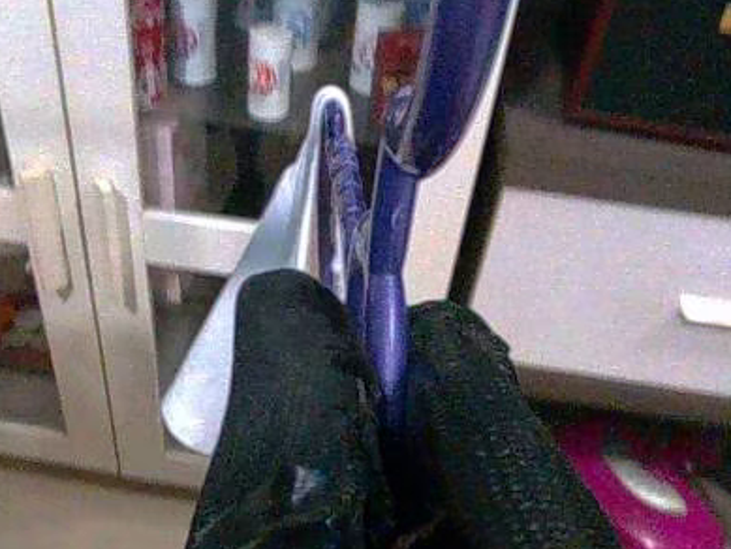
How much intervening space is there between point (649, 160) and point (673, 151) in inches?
1.16

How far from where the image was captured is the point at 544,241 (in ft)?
2.301

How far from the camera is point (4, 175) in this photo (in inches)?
28.61

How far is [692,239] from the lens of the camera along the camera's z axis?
2.255 feet

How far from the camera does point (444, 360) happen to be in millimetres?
76

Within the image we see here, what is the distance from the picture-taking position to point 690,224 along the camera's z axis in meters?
0.678

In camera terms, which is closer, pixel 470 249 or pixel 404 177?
pixel 404 177

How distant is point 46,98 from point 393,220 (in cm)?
65.0

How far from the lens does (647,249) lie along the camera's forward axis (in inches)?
27.44

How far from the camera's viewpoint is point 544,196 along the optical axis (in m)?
0.669

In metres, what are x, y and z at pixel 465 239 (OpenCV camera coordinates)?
(0.096, -0.034, 0.746)

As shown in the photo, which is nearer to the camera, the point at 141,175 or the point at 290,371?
the point at 290,371

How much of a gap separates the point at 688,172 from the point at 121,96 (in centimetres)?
49.1

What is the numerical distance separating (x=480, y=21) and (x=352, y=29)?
2.182ft

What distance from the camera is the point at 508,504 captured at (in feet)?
0.203

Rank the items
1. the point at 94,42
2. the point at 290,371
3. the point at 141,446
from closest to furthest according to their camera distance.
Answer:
the point at 290,371
the point at 94,42
the point at 141,446

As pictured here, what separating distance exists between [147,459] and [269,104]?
51.1 cm

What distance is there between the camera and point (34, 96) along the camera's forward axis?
0.644 metres

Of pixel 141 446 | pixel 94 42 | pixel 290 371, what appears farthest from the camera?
pixel 141 446

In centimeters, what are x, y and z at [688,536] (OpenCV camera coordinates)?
(36.2, 29.4, 88.9)

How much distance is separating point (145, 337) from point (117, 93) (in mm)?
288

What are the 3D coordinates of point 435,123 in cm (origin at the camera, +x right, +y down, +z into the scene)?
(0.6, -1.3, 6.5)

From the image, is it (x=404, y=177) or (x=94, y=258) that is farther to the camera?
(x=94, y=258)
